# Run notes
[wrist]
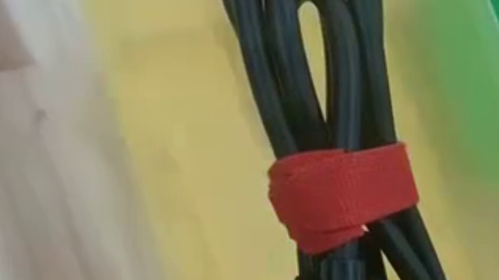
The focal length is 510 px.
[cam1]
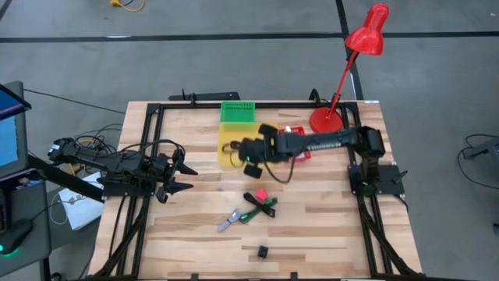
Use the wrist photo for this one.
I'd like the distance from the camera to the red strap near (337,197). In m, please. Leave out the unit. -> 0.083
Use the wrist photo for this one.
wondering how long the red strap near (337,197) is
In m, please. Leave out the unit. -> 0.024
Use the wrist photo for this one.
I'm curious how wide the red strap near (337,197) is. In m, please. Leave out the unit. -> 0.015
